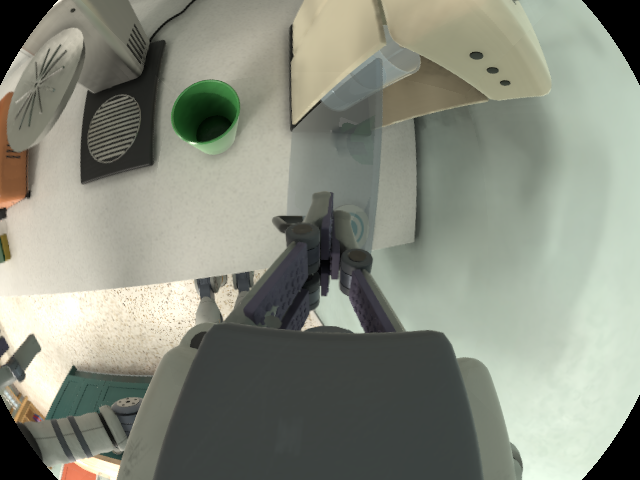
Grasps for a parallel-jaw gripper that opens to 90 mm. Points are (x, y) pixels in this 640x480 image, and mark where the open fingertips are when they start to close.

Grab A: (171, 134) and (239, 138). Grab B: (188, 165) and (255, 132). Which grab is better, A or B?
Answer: A

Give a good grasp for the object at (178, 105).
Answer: [[190, 148], [241, 122]]

